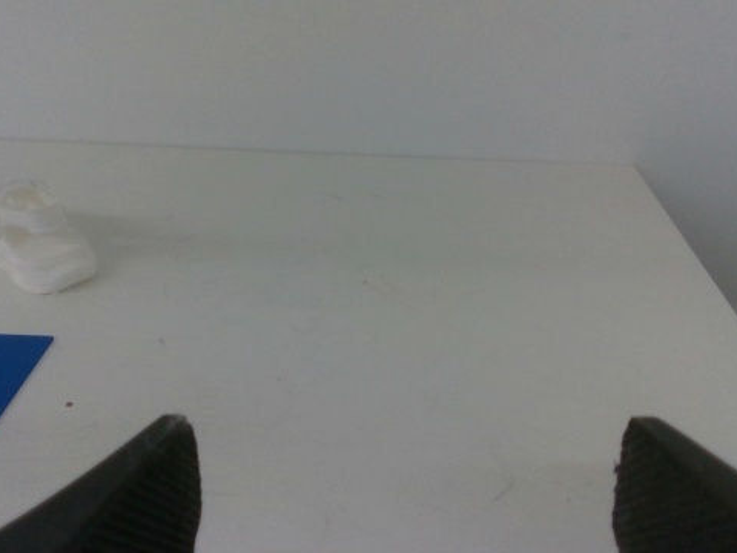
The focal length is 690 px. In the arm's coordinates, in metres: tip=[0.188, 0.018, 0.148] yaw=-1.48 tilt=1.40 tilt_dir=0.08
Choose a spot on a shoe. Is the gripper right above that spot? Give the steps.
Shoe: at (25, 245)
Spot straight below the gripper: below the picture
Gap right in the picture: about -0.222 m
Gap up in the picture: about 0.300 m
Picture right, in the arm's axes = (cos(yaw), sin(yaw)) = (cos(-1.48), sin(-1.48)) = (0.091, -0.996)
Picture up, in the arm's axes = (-sin(yaw), cos(yaw)) = (0.996, 0.091)
Move = gap right * picture right + gap up * picture up = -0.222 * (0.091, -0.996) + 0.300 * (0.996, 0.091) = (0.279, 0.248) m
Goal = tip + move = (0.188, 0.018) + (0.279, 0.248) = (0.467, 0.266) m
Distance to move = sqrt(0.279^2 + 0.248^2) = 0.373 m
Lined up (within 0.02 m)? 0.373 >= 0.02, so no
